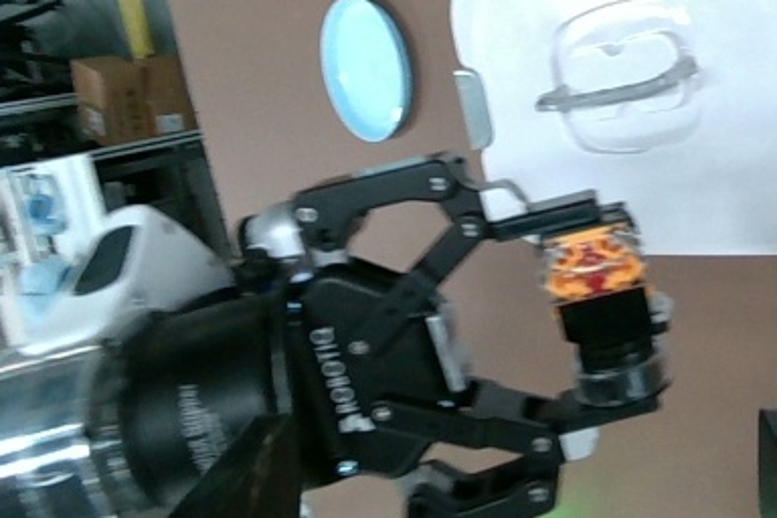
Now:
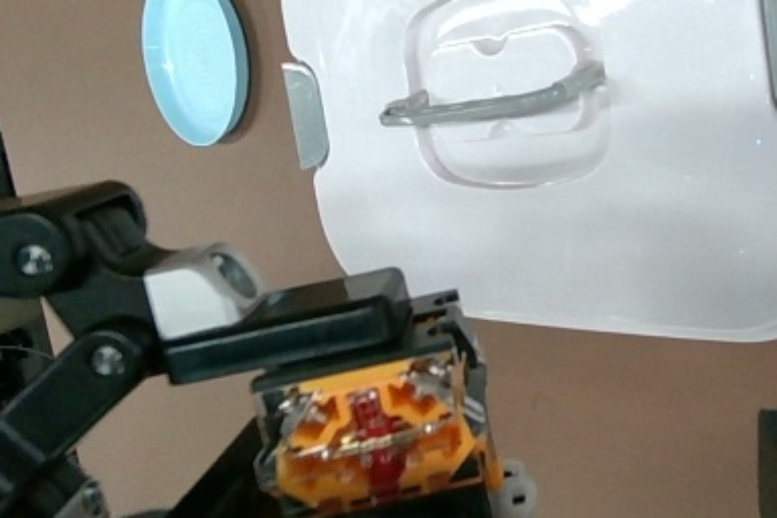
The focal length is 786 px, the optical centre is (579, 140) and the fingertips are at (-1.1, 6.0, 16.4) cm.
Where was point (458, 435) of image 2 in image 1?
[631, 265]
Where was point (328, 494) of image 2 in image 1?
[571, 291]
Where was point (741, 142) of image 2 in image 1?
out of view
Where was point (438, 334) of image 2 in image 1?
[618, 215]
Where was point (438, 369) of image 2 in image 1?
[619, 232]
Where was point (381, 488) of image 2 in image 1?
[595, 289]
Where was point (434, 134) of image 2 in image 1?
[573, 117]
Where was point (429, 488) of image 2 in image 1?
[618, 289]
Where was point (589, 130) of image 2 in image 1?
[688, 107]
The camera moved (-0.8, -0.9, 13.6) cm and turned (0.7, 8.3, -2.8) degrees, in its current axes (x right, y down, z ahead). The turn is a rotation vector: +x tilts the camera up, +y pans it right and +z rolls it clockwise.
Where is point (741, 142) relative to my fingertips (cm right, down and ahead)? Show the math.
In image 1: out of view, so can't triangulate
Depth by eye ≈ 30.4 cm
Right of the camera = (x - centre x) · depth / focal length = (741 - 579) · 30.4 / 786 = 6.3 cm
Down from the camera = (y - centre y) · depth / focal length = (142 - 140) · 30.4 / 786 = 0.1 cm
From the fingertips = (right, down, depth) - fingertips = (6.3, 0.1, 30.4) - (-1.1, 6.0, 16.4) = (7.4, -5.9, 14.0) cm
Would the fingertips close on that exact spot? no
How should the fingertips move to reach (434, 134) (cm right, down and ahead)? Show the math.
In image 1: (573, 117)
Lens distortion: small
Corrected for the turn = (573, 117) rotated by (-0.7, -8.3, 2.8) degrees = (459, 123)
Disparity in x = 459 - 434 = 25 px
Pixels from centre = 459 - 579 = -120 px
Depth = (focal length · move right - pixels from centre · move ahead) / disparity = (786 · (-0.8) - (-120) · 13.6) / 25 = (-628.8 - (-1632)) / 25 = 1003.2 / 25 = 40.1 cm
Right of the camera = (x - centre x) · depth / focal length = (434 - 579) · 40.1 / 786 = -7.4 cm
Down from the camera = (y - centre y) · depth / focal length = (134 - 140) · 40.1 / 786 = -0.3 cm
From the fingertips = (right, down, depth) - fingertips = (-7.4, -0.3, 40.1) - (-1.1, 6.0, 16.4) = (-6.3, -6.3, 23.7) cm
Would the fingertips close on that exact spot? no
